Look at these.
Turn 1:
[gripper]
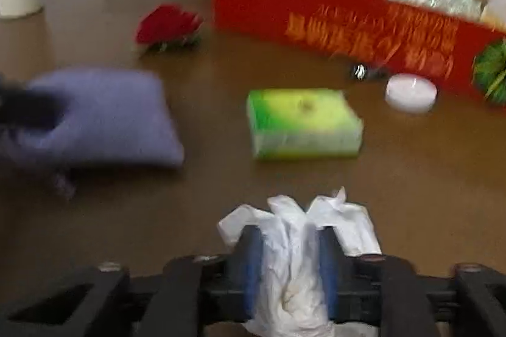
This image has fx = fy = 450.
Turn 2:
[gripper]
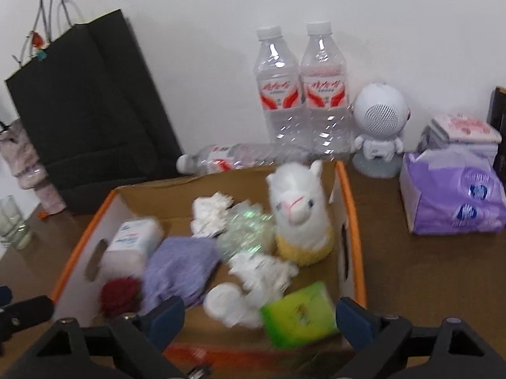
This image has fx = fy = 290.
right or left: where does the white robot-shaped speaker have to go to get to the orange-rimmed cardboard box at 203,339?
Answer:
Left.
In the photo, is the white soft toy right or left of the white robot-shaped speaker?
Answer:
Left.
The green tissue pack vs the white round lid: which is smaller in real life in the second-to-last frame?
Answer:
The white round lid.
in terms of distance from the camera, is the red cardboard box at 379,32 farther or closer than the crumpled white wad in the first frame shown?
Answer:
Farther.
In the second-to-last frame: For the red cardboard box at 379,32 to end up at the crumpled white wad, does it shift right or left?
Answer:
Left.
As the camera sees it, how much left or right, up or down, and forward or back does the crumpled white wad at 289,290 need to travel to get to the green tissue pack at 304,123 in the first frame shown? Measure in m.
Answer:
Right by 0.008 metres; up by 0.049 metres; forward by 0.147 metres.
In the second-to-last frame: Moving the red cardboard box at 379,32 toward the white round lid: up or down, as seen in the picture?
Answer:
Down.
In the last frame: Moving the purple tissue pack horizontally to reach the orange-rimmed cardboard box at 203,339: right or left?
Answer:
Left.
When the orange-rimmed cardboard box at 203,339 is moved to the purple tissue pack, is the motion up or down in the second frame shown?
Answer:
Up.
